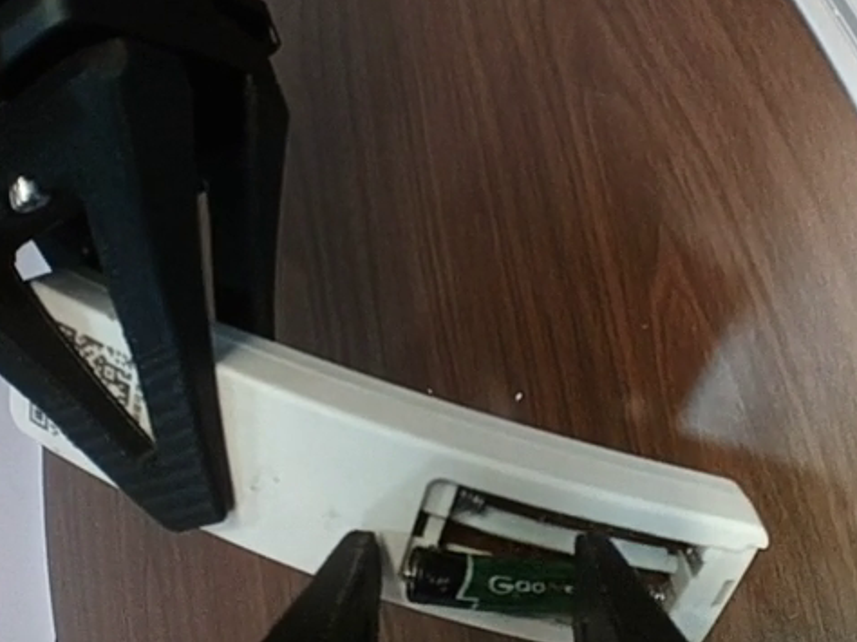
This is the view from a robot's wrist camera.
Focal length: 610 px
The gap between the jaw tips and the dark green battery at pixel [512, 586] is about 8 millimeters.
